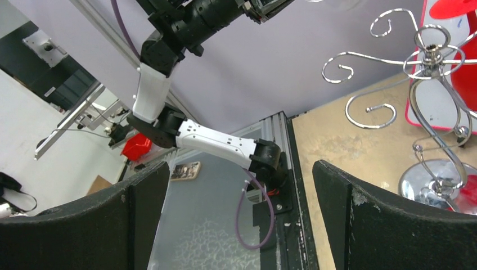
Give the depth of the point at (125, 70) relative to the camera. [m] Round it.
Around 0.89 metres

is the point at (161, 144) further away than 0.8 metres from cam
No

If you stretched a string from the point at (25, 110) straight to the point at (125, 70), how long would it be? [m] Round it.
Around 2.09 metres

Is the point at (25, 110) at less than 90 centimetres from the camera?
No

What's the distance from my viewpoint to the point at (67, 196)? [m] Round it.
Around 2.32 metres

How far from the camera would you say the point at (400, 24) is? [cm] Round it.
Around 66 centimetres

